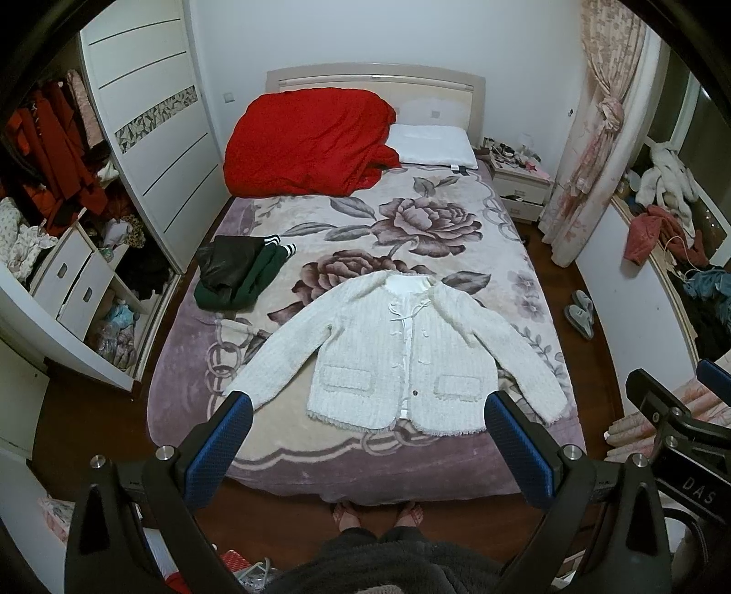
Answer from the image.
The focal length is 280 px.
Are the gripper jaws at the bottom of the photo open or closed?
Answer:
The gripper jaws are open, with a wide gap between them.
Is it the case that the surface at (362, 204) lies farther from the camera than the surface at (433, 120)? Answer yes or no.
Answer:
No.
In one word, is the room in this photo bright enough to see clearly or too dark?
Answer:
Bright
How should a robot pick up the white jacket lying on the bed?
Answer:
Grip both shoulders and lift gently.
